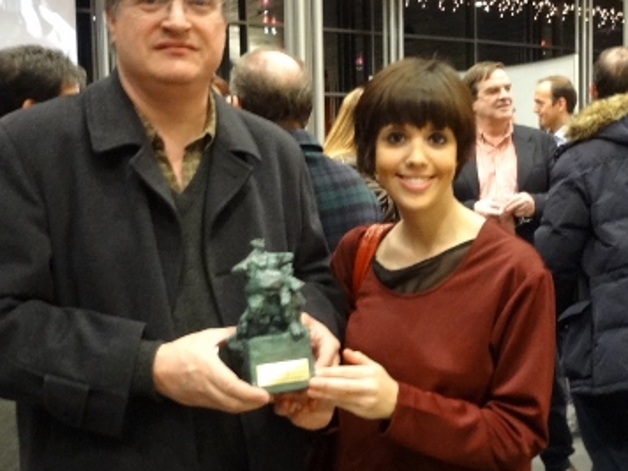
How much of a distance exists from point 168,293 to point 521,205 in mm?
2118

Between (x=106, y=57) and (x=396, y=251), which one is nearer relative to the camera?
(x=396, y=251)

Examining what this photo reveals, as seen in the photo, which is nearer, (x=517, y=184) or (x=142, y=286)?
(x=142, y=286)

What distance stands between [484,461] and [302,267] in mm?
426

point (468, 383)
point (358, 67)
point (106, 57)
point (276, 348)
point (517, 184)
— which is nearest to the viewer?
point (276, 348)

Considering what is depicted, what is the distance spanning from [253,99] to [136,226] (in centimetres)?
135

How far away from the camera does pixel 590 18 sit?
16011 mm

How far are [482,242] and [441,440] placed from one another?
34 cm

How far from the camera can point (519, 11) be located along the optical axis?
616 inches

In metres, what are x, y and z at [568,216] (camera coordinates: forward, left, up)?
(2.69, -0.80, 0.06)

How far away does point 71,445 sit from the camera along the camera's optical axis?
127 cm

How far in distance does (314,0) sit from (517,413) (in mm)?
8024

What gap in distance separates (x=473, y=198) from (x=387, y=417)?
2439 mm

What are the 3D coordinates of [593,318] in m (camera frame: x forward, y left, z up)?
(2.69, -0.87, -0.26)

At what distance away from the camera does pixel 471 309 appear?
1.39 meters

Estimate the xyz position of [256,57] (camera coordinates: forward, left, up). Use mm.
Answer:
(2602, 168, 528)

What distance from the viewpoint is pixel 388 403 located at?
1.28 m

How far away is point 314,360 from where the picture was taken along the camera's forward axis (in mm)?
1241

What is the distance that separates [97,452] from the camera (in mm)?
1261

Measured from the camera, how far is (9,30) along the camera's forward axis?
421 inches

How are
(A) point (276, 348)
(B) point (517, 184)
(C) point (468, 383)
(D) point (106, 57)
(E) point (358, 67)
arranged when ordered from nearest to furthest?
(A) point (276, 348) < (C) point (468, 383) < (B) point (517, 184) < (D) point (106, 57) < (E) point (358, 67)

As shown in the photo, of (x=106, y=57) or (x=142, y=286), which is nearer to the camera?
(x=142, y=286)

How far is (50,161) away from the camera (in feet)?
4.16
